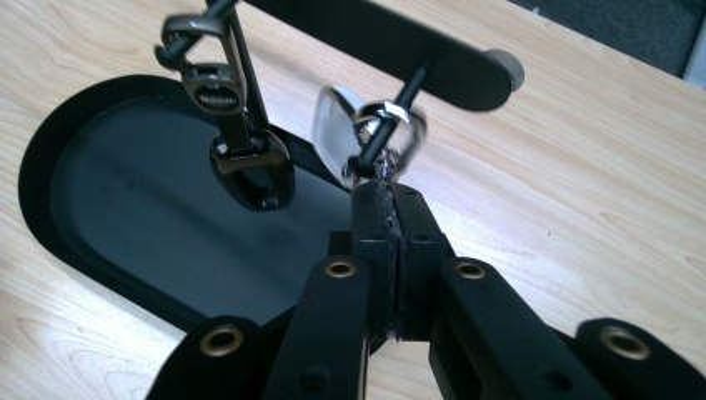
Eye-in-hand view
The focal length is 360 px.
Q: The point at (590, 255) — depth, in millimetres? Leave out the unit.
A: 296
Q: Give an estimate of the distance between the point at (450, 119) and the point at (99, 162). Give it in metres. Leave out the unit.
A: 0.296
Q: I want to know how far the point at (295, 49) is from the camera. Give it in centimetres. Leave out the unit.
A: 33.3
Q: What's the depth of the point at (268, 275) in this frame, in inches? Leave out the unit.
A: 10.7
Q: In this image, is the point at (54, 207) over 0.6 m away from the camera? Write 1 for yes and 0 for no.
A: 0
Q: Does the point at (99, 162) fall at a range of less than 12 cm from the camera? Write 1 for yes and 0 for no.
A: 0
